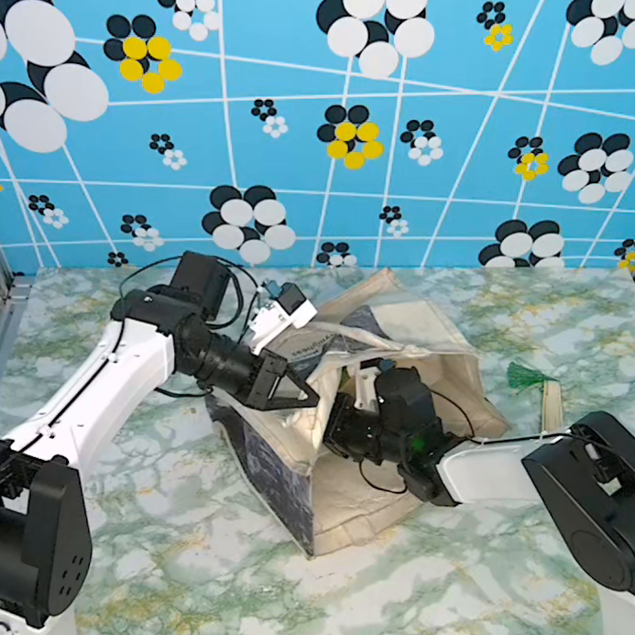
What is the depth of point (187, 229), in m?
1.19
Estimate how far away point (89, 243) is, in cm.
120.3
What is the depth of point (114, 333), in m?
0.62
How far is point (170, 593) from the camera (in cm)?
87.6
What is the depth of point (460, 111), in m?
1.01
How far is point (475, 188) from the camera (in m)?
1.12
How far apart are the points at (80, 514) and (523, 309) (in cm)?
90.9
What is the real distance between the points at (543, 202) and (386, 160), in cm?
28.3
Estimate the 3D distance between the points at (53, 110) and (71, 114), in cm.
2.7
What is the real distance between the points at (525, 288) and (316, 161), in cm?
45.2
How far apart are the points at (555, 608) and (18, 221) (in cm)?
102.2
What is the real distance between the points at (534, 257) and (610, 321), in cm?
17.1
